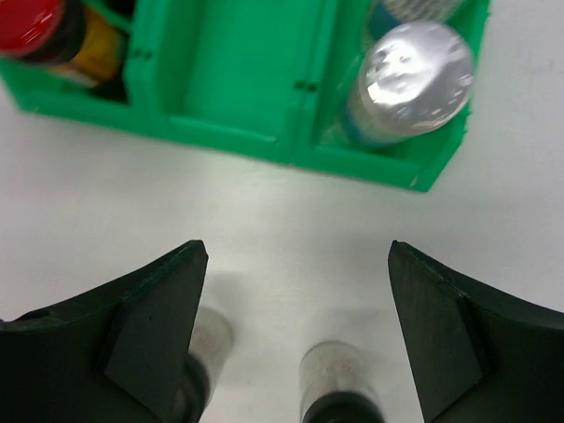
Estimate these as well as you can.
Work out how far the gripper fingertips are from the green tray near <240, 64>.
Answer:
24.2 centimeters
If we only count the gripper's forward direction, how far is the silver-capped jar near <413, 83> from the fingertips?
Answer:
8.8 centimeters
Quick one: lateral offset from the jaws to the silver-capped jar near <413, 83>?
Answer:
right 6.1 centimeters
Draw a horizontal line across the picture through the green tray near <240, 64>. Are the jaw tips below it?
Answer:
yes
